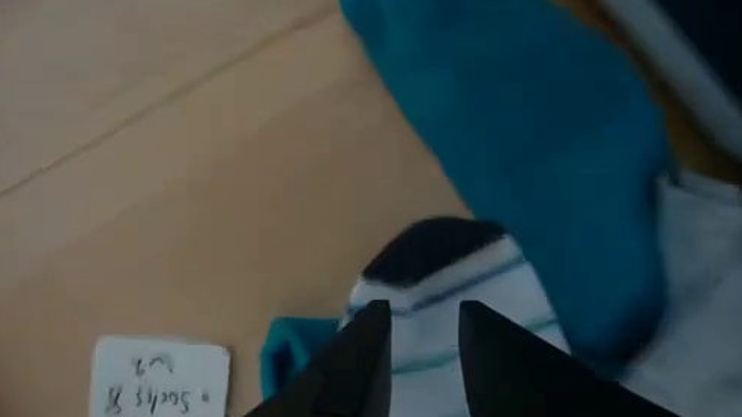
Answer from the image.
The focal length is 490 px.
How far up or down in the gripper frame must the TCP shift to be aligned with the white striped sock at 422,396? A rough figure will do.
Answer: down by 4 cm
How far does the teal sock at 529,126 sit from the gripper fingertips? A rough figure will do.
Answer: 9 cm
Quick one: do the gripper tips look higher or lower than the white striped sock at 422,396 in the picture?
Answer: higher
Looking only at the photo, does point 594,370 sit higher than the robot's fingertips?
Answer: no
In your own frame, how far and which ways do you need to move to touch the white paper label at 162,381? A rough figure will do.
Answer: left by 8 cm / down by 5 cm / forward by 4 cm
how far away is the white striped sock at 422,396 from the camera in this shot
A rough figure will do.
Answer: 15 cm
